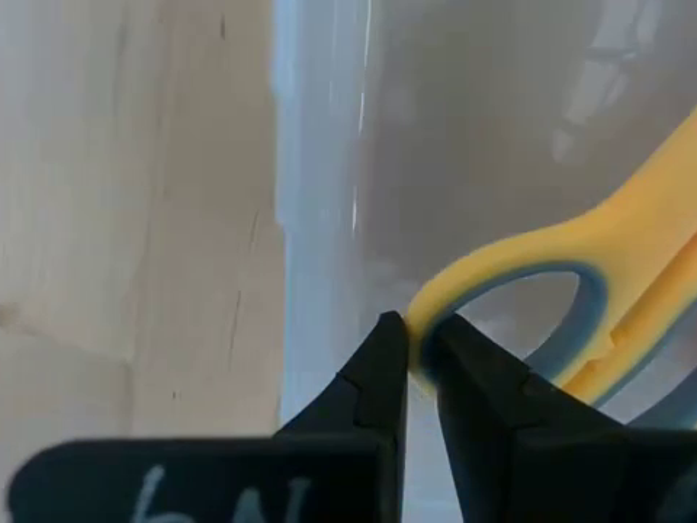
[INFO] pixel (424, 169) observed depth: 0.12m
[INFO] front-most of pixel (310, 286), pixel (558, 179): Pixel (558, 179)
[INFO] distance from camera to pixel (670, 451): 0.03m
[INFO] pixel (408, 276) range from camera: 0.13m
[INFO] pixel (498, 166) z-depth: 0.12m
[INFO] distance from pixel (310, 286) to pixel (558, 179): 0.07m
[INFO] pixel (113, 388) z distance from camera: 0.16m
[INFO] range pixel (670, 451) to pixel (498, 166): 0.09m
